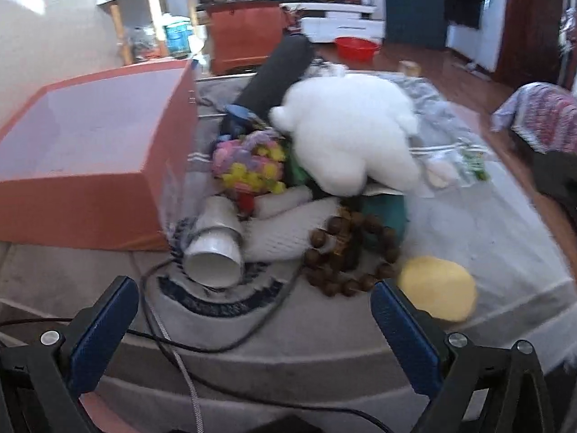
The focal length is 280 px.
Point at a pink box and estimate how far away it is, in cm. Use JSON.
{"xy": [101, 184], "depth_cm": 20.5}
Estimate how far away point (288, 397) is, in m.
0.184
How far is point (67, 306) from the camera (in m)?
0.239
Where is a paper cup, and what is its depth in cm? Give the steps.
Location: (212, 259)
Opposite edges: (206, 232), (218, 288)
Apparent size = √((218 − 206)² + (288 − 232)²) = 57 px
Physical size ≈ 5.5 cm
Depth = focal length × physical size ÷ apparent size = 280 × 5.5 ÷ 57 = 27.0 cm
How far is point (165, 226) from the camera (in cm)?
26.6
